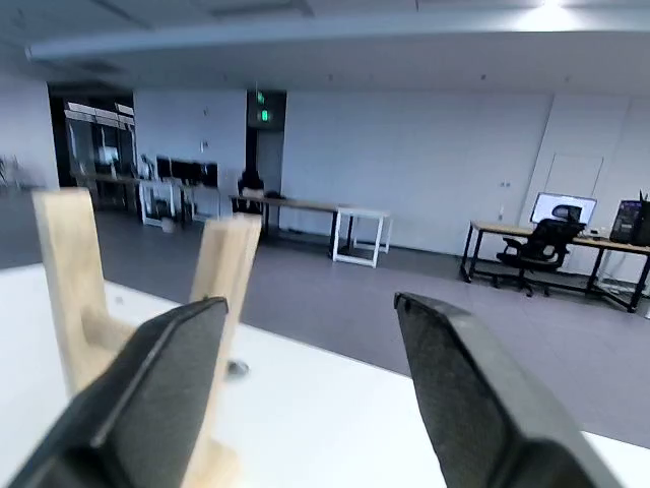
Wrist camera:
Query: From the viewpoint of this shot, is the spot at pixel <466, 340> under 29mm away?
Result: nope
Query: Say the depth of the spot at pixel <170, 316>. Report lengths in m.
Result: 0.075m
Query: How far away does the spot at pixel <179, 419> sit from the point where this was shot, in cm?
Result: 6.9cm
